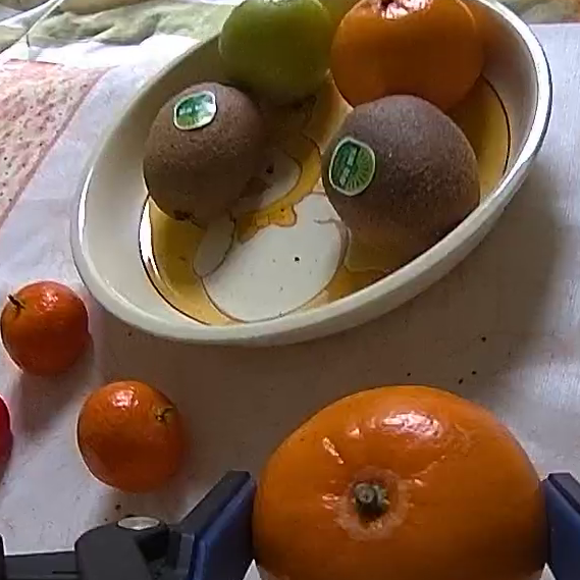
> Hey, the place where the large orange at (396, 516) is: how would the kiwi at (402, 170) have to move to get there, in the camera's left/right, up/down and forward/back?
Left: 0.3 centimetres, down: 7.6 centimetres, back: 13.0 centimetres
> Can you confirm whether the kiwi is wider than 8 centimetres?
No
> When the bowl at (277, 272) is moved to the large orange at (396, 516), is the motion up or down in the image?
Down
